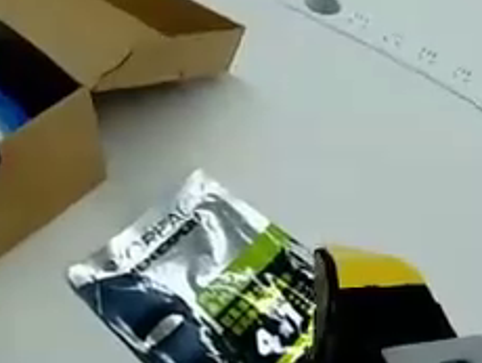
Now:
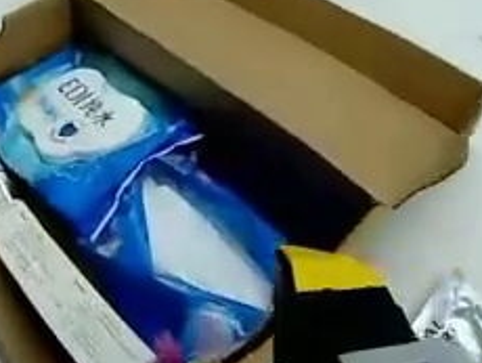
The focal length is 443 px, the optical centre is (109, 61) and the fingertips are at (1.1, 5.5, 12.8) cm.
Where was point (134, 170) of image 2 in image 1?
out of view
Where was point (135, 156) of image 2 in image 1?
out of view
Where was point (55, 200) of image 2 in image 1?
out of view
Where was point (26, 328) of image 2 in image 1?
out of view
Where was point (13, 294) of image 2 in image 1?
out of view
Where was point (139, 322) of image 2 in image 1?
out of view
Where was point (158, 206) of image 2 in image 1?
out of view
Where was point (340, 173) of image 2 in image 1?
[64, 71]
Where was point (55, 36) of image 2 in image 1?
out of view
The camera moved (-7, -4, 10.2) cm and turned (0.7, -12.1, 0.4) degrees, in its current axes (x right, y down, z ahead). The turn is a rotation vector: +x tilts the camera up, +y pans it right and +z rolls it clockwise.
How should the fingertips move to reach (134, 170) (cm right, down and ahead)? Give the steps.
Same point in image 1: out of view, so can't triangulate
Depth ≈ 24.2 cm
Right of the camera = (x - centre x) · depth / focal length = (134 - 109) · 24.2 / 443 = 1.4 cm
Down from the camera = (y - centre y) · depth / focal length = (170 - 61) · 24.2 / 443 = 6.0 cm
Offset = (right, down, depth) - fingertips = (1.4, 6.0, 24.2) - (1.1, 5.5, 12.8) = (0.3, 0.5, 11.4) cm
Would closing now pinch that exact spot? no
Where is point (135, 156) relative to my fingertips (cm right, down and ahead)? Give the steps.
Same point in image 1: out of view, so can't triangulate
Depth ≈ 25.1 cm
Right of the camera = (x - centre x) · depth / focal length = (135 - 109) · 25.1 / 443 = 1.5 cm
Down from the camera = (y - centre y) · depth / focal length = (156 - 61) · 25.1 / 443 = 5.4 cm
Offset = (right, down, depth) - fingertips = (1.5, 5.4, 25.1) - (1.1, 5.5, 12.8) = (0.4, -0.1, 12.3) cm
Would closing now pinch that exact spot? no
